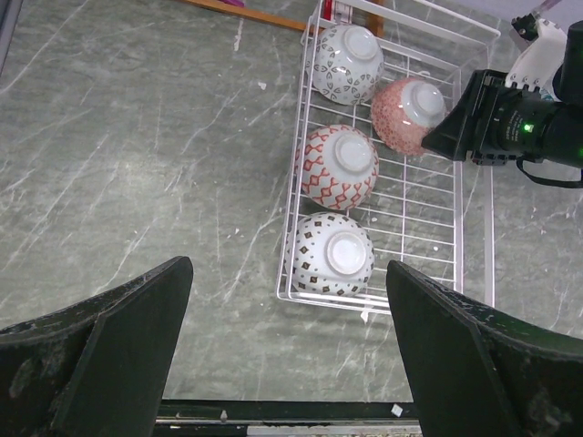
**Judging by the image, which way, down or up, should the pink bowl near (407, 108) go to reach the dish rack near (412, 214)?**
down

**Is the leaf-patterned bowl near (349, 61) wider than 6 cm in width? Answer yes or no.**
yes

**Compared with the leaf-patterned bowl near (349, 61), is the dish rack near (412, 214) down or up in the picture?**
down

